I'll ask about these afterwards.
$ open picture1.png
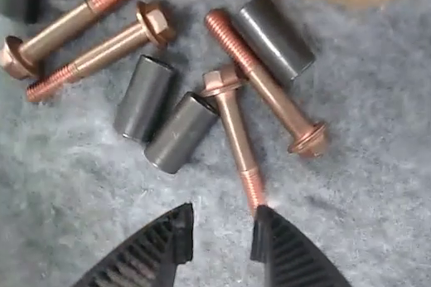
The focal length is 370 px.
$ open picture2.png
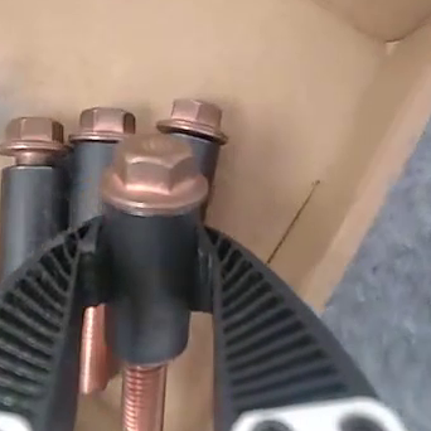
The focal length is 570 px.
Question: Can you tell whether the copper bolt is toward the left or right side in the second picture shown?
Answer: left

